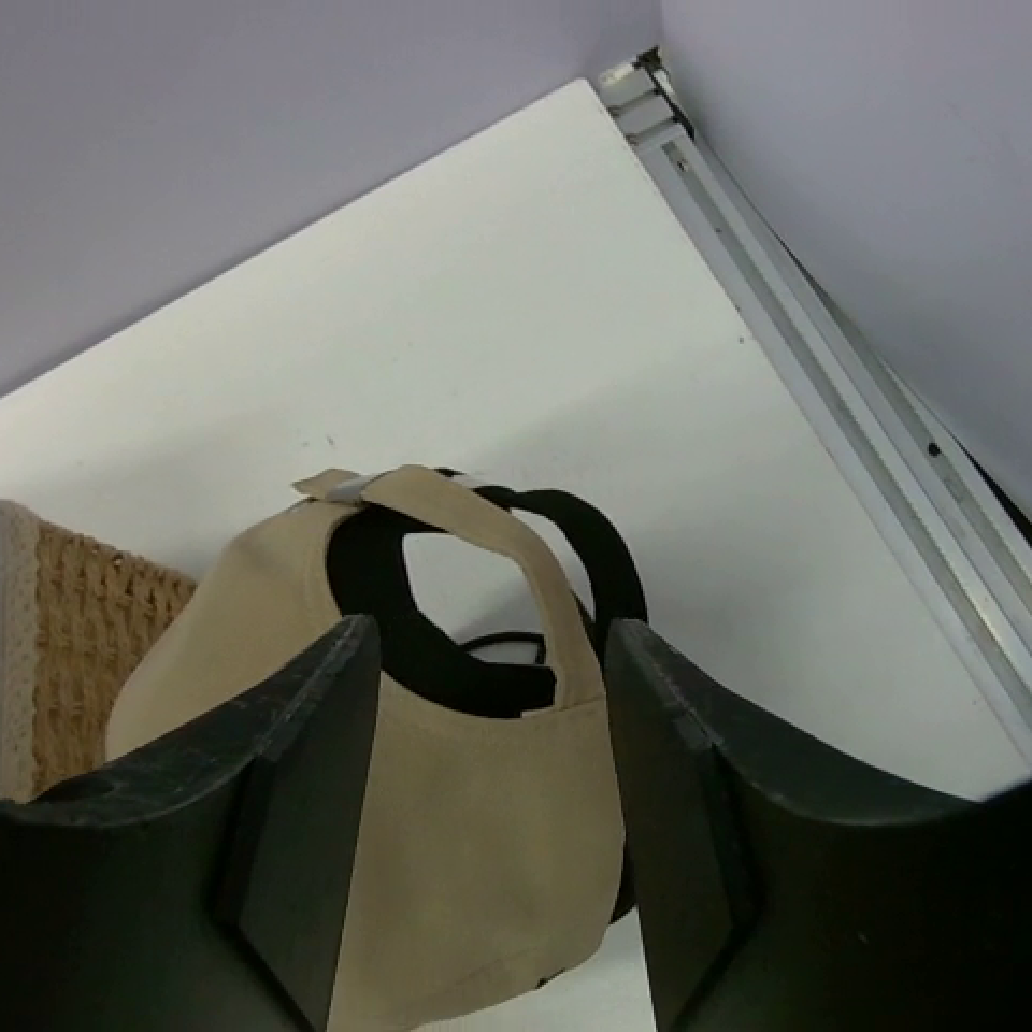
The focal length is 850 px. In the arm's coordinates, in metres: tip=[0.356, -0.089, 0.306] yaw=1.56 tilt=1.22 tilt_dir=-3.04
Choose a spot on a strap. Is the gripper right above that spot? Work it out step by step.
Strap: at (418, 493)
Where the gripper would land: (574, 683)
Gap right in the picture ≈ -0.043 m
Gap up in the picture ≈ 0.057 m
Picture right, in the arm's axes = (cos(yaw), sin(yaw)) = (cos(1.56), sin(1.56)) = (0.011, 1.000)
Picture up, in the arm's axes = (-sin(yaw), cos(yaw)) = (-1.000, 0.011)
Move = gap right · picture right + gap up · picture up = -0.043 · (0.011, 1.000) + 0.057 · (-1.000, 0.011) = (-0.057, -0.042) m
New position = tip + move = (0.356, -0.089) + (-0.057, -0.042) = (0.299, -0.131) m
Distance to move = √((-0.057)² + (-0.042)²) = 0.071 m
Lined up (within 0.02 m)? 0.071 ≥ 0.02, so no
